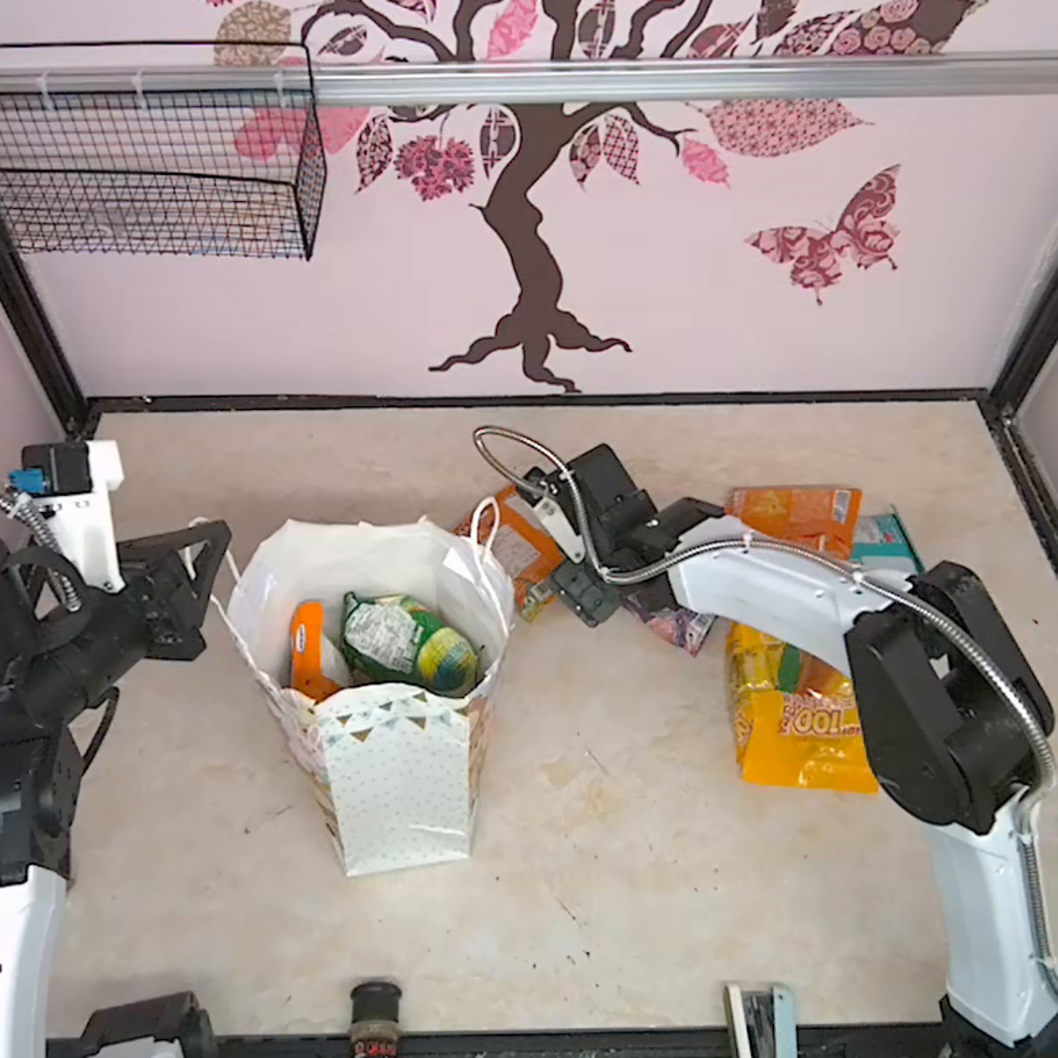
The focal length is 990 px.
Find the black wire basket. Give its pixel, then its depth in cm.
(46, 163), 97.4 cm
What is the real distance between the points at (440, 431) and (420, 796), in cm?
52.5
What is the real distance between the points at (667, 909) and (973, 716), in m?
0.392
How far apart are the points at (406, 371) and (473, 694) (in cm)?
63.0
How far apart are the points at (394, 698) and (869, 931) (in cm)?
47.5
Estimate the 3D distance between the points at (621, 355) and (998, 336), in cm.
47.5
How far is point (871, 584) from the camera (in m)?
0.598
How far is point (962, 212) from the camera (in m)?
1.112
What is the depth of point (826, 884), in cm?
86.3
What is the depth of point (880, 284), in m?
1.178
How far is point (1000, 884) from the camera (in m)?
0.594
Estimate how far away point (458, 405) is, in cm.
122.7
